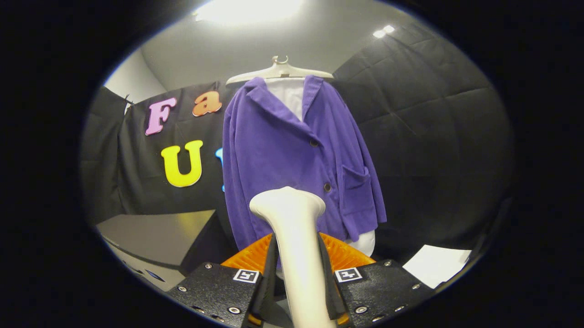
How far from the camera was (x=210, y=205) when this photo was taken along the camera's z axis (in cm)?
77.6

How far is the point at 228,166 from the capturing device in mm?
344

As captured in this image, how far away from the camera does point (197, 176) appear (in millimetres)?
775

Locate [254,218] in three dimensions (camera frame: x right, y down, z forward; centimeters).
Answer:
(-9.5, 12.8, 31.7)

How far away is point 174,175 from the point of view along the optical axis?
27.96 inches

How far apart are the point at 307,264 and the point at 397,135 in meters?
0.796

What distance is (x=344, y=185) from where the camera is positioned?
0.350 metres

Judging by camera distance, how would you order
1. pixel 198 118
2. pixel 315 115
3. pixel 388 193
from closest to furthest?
pixel 315 115
pixel 388 193
pixel 198 118

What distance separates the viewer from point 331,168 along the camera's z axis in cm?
35.2

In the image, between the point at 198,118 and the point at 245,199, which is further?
the point at 198,118

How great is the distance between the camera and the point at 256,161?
331mm

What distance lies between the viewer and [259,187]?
327 millimetres

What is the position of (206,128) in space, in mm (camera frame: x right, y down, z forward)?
(-591, -312, 824)

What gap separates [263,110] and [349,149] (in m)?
0.252

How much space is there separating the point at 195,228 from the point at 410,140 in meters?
0.886

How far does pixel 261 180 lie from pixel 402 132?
71.0 cm

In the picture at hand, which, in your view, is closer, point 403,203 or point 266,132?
point 266,132

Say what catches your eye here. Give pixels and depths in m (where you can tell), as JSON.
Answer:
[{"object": "white sheet", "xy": [436, 263]}, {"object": "purple corduroy jacket", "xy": [292, 155], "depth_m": 0.349}, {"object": "white shirt", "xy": [288, 96], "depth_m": 0.382}, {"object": "grey tabletop", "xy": [150, 237]}, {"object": "pale plastic hanger", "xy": [279, 70]}]
